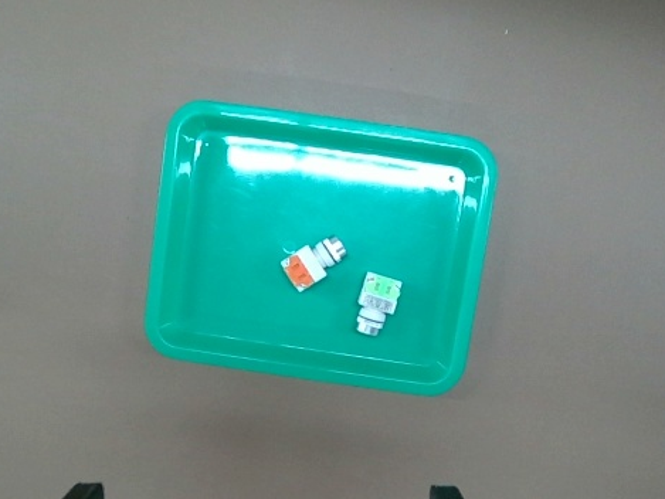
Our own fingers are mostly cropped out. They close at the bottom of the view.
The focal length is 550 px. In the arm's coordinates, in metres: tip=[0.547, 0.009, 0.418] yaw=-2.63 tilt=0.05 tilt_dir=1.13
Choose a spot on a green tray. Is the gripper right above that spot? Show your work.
Green tray: pixel (260, 183)
Going straight down, the gripper lands at: (310, 301)
Error right in the image ≈ -0.050 m
Error up in the image ≈ 0.125 m
Image right, in the arm's axes = (cos(yaw), sin(yaw)) = (cos(-2.63), sin(-2.63)) = (-0.872, -0.490)
Image up, in the arm's axes = (-sin(yaw), cos(yaw)) = (0.490, -0.872)
Move = error right × image right + error up × image up = -0.050 × (-0.872, -0.490) + 0.125 × (0.490, -0.872) = (0.105, -0.084) m
Goal = tip + move = (0.547, 0.009) + (0.105, -0.084) = (0.652, -0.075) m
Distance to move = √(0.105² + (-0.084)²) = 0.134 m
Lined up (within 0.02 m)? 0.134 ≥ 0.02, so no
